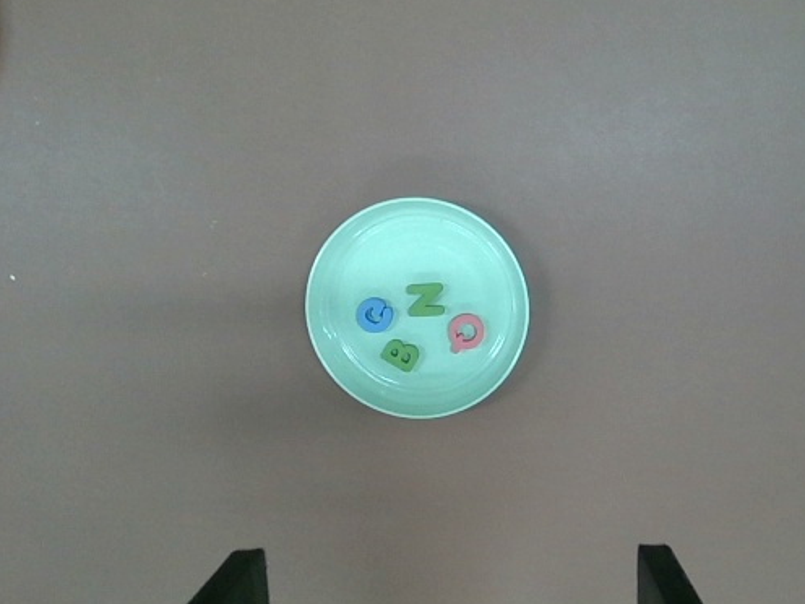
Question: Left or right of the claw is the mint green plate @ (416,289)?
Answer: The mint green plate @ (416,289)? left.

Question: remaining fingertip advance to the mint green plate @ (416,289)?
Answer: 41.7 cm.

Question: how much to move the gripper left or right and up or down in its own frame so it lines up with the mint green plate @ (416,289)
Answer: It's 5.6 cm to the left and 4.8 cm up.

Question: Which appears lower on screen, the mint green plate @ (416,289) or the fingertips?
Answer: The fingertips are lower in the 2D image.

